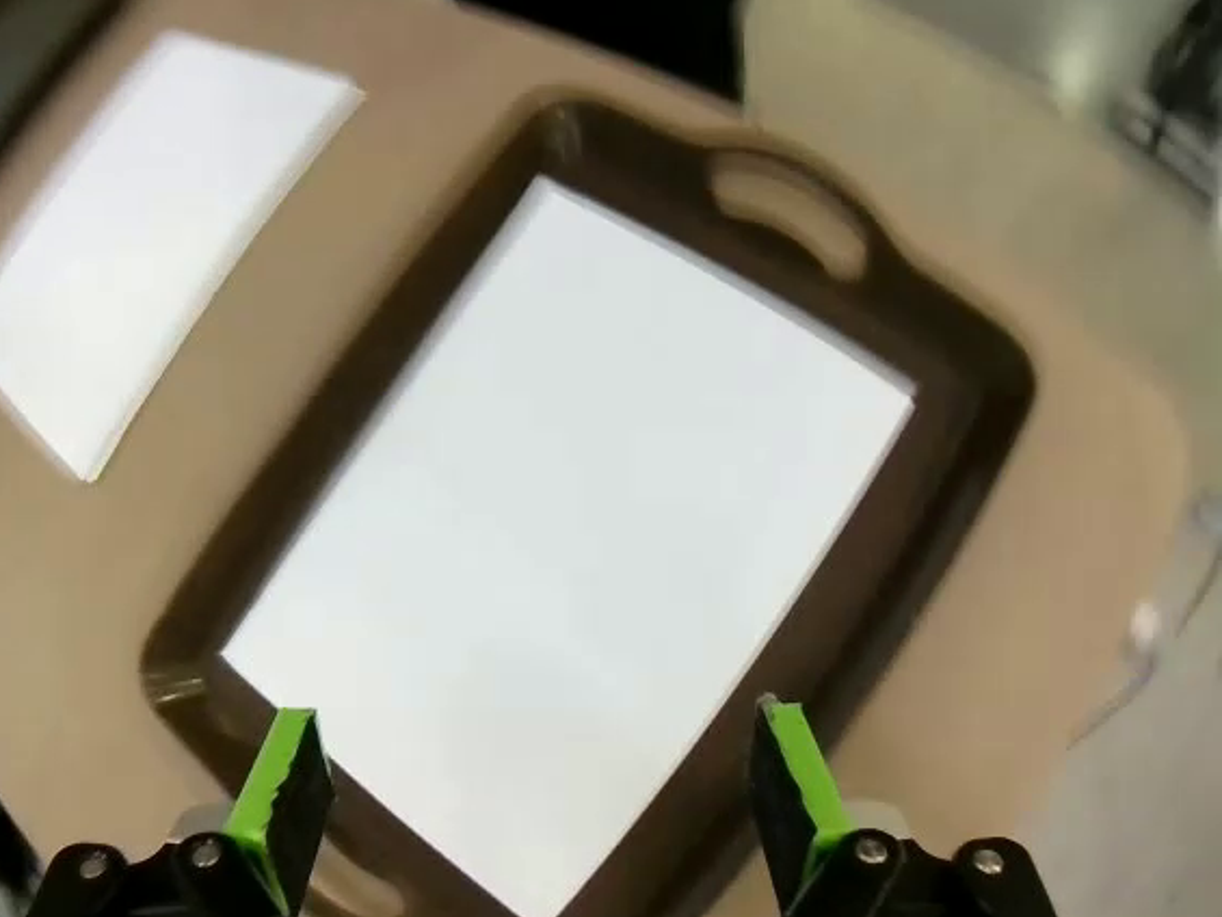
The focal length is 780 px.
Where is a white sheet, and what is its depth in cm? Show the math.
Location: (619, 459)
Edges: (374, 423), (743, 669)
Size in pixels = sqrt((743 - 374)^2 + (669 - 423)^2) = 443 px
Actual size ≈ 21.0 cm
Depth = focal length * actual size / size in pixels = 780 * 21.0 / 443 = 37.0 cm
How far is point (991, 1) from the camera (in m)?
1.27
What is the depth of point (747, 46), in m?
1.36
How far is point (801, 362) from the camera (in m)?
0.34
